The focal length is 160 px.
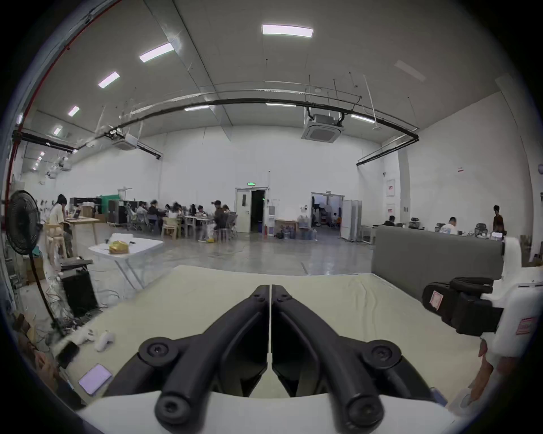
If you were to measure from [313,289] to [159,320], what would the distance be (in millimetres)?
1046

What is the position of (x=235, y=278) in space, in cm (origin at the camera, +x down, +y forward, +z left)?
(50.7, 126.7, 30.2)

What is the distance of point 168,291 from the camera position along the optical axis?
0.88m

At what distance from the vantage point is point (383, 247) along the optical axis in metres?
1.29

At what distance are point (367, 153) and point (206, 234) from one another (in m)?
8.62

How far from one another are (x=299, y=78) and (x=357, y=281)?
5416mm

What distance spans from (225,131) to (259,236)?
194.52 inches

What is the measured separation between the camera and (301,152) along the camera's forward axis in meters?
7.25

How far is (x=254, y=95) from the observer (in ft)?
15.30

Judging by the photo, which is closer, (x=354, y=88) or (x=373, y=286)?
(x=373, y=286)

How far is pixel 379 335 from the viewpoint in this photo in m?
0.54

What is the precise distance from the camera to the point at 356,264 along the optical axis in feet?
11.01

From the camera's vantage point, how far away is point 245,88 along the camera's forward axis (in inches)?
168.20

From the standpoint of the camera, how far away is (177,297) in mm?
829

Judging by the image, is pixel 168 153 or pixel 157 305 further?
pixel 168 153

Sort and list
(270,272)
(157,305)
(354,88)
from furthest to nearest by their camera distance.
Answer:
(354,88)
(270,272)
(157,305)

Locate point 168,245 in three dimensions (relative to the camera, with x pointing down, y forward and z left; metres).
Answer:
(0.770, 3.806, 2.845)

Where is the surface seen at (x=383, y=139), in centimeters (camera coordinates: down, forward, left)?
(-417.4, 655.4, -594.8)

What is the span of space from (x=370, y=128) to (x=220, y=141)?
24.083 ft

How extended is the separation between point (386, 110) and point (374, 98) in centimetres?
82.7

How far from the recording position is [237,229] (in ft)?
24.38

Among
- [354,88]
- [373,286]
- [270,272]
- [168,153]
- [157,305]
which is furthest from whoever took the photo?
[168,153]
